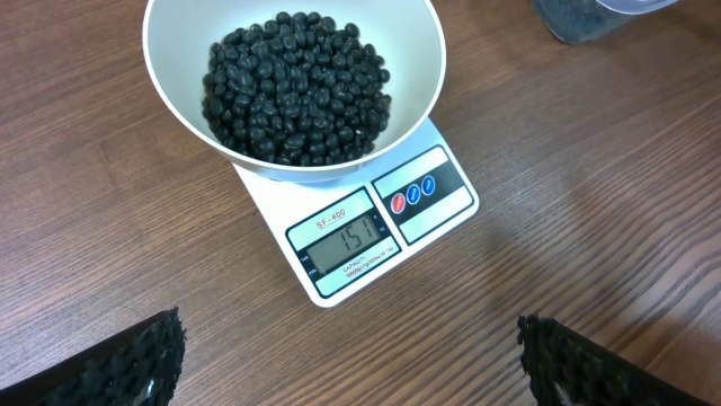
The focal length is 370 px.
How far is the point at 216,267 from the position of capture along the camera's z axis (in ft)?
0.85

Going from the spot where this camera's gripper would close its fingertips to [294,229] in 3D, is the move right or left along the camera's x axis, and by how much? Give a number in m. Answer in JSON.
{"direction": "left", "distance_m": 0.046}

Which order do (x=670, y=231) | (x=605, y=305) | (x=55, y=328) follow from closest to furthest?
(x=55, y=328)
(x=605, y=305)
(x=670, y=231)

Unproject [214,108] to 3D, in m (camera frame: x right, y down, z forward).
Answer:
(-0.094, -0.061, 0.233)

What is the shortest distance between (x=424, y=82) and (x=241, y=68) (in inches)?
4.68

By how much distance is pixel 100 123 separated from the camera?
0.28m

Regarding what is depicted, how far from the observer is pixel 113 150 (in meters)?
0.27

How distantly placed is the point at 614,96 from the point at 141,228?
446 millimetres

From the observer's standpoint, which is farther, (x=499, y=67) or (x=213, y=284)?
(x=499, y=67)

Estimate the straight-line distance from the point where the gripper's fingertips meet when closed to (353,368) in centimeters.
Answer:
18.1

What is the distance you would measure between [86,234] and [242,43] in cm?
17.1

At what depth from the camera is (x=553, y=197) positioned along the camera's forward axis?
0.32 meters

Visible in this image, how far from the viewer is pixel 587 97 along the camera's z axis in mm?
361

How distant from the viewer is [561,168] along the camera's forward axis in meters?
0.33

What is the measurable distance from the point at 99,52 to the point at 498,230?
0.36 m

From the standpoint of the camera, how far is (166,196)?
268mm

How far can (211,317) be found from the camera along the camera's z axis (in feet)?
0.82

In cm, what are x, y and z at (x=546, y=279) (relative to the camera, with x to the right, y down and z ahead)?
(15.2, 6.2, 30.0)

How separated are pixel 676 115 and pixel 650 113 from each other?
0.03 meters

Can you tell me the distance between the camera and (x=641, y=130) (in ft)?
1.18

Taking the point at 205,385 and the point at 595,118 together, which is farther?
the point at 595,118

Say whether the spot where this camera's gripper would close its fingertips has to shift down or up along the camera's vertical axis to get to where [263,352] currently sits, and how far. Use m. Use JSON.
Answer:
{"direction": "down", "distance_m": 0.068}

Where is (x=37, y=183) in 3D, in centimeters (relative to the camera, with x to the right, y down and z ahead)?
(-23.0, -1.5, 25.6)

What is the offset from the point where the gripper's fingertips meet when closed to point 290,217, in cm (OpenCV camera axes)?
(-4.9, -2.5, 16.1)

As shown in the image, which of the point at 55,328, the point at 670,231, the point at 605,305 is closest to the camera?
the point at 55,328

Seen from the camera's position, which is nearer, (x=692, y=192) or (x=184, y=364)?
(x=184, y=364)

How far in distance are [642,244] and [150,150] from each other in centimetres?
42.2
